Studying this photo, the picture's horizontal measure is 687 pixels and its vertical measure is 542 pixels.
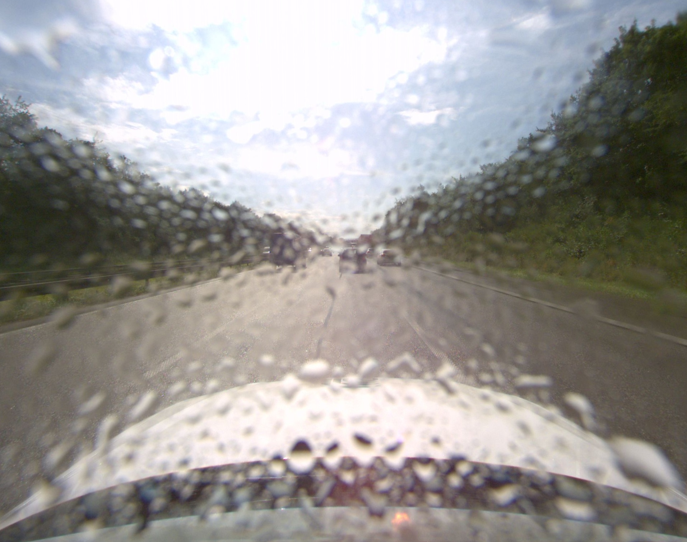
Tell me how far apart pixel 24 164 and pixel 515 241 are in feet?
174

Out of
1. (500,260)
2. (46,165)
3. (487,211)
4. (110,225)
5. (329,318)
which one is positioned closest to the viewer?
(329,318)

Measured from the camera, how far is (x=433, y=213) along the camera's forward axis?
68.3 meters

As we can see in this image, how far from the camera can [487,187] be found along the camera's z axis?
34.8 metres

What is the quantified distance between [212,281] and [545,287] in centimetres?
1403

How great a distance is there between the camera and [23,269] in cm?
3351

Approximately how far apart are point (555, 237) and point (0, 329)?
25.5 m

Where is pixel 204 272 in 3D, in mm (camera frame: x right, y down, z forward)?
(-7479, 20, 18862)

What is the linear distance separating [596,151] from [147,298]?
23.0m

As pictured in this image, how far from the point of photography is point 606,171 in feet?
75.8

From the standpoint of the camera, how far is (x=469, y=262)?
106 ft

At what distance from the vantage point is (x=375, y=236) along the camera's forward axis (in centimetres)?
6742

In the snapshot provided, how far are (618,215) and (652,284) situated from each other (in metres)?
8.10

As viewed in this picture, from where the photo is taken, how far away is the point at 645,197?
1978cm

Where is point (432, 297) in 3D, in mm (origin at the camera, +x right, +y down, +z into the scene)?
(2648, 755, 10362)

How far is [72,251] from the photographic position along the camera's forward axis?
4382cm

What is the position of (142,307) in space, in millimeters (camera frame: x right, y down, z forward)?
(-5236, 934, 9220)

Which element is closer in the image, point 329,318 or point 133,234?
point 329,318

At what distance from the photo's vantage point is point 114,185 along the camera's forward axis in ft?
163

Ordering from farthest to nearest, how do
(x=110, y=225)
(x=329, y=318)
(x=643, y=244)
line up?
(x=110, y=225) → (x=643, y=244) → (x=329, y=318)

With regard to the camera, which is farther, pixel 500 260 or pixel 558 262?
pixel 500 260

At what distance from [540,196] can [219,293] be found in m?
28.4

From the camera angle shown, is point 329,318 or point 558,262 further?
point 558,262
